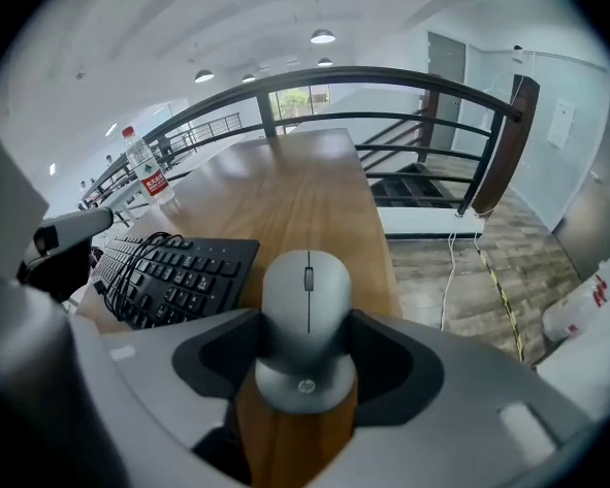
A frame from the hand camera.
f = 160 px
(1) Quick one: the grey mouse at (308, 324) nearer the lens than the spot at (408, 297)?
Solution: Yes
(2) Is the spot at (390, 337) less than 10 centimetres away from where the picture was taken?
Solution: Yes
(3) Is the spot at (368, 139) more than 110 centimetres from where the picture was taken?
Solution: Yes
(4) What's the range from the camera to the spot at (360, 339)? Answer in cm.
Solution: 7.5 centimetres
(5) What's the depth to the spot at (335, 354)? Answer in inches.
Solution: 3.1 inches
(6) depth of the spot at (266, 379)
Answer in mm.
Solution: 76 millimetres
